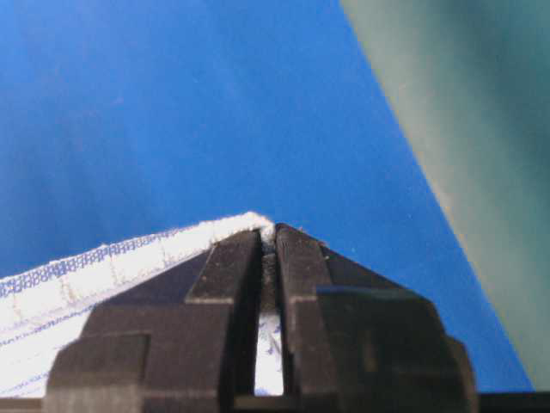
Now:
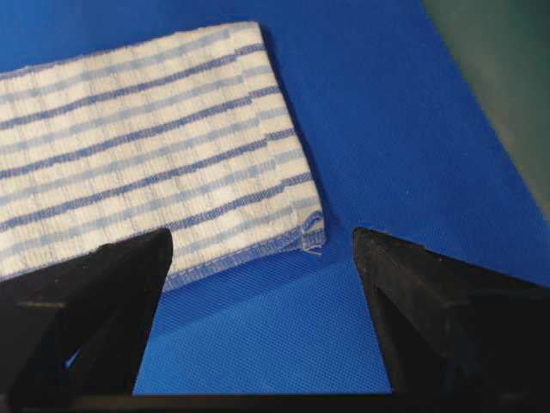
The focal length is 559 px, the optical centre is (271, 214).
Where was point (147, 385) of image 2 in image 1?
out of view
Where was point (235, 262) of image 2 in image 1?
hidden
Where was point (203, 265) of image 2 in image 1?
hidden
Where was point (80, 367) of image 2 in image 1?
on the gripper
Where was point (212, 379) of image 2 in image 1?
out of view
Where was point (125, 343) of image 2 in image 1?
on the gripper
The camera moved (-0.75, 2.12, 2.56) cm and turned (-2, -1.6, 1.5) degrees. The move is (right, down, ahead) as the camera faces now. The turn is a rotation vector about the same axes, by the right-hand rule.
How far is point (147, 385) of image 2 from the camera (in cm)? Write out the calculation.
Match in image 1: out of view, so can't triangulate
Estimated depth ≈ 25.1 cm
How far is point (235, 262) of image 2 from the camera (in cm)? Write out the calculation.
Match in image 1: hidden, so can't triangulate
Estimated depth ≈ 27.0 cm
